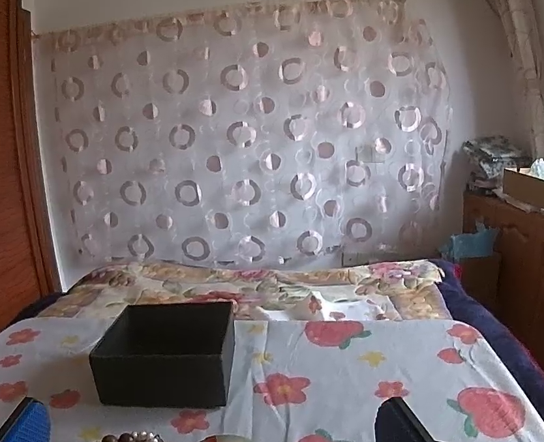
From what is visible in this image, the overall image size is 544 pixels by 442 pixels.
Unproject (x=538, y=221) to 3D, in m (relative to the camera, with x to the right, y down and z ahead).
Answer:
(1.144, -0.053, 1.449)

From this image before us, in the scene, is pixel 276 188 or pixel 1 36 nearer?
pixel 1 36

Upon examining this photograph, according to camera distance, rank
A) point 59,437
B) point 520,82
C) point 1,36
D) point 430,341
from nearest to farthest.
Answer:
point 59,437 < point 430,341 < point 1,36 < point 520,82

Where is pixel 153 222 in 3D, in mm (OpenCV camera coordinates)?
(-674, 1, 2242)

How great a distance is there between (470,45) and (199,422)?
2470 millimetres

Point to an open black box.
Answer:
(163, 369)

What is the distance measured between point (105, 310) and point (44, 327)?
0.667 m

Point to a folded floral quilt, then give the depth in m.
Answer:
(254, 288), 1.395 m

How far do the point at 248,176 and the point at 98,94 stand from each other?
3.257 feet

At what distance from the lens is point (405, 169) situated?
214.6 cm

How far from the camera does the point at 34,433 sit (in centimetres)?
8.3

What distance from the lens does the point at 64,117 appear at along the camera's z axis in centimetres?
212.1

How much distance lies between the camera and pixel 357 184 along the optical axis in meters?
2.188

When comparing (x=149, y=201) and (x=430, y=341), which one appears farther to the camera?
(x=149, y=201)

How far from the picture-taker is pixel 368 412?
1.059 feet

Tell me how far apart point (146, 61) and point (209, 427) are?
2173 millimetres

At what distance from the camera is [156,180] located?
219.8cm

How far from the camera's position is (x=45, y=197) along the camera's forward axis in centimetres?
220.2

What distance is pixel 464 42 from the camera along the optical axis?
202.8cm
